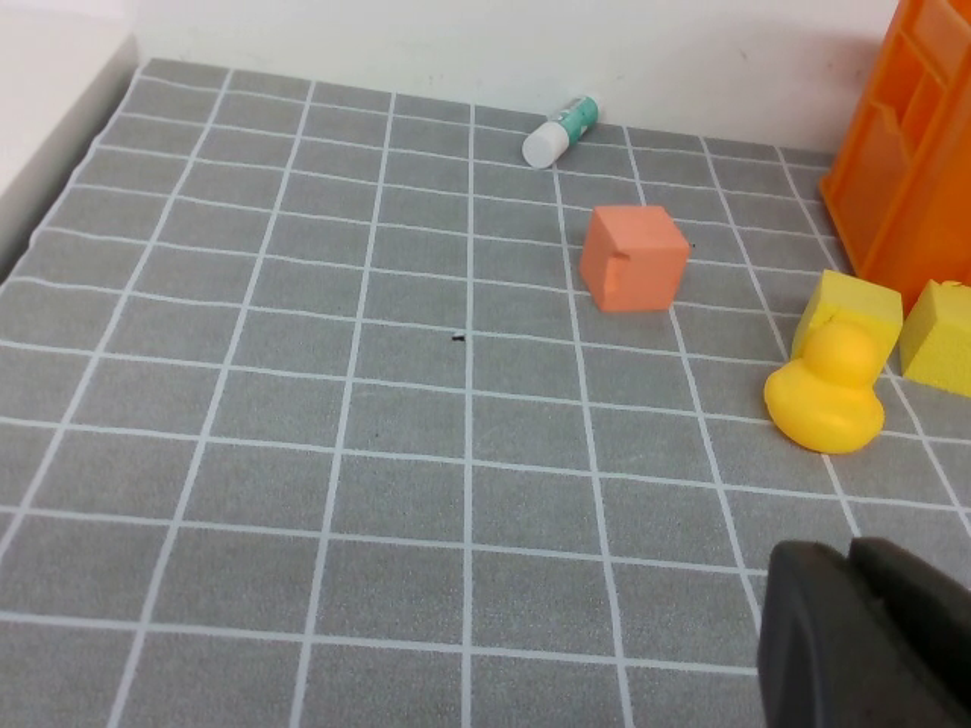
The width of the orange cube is 5.2 cm.
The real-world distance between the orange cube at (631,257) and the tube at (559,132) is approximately 14.6 cm.
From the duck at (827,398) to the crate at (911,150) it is 15.3 cm.
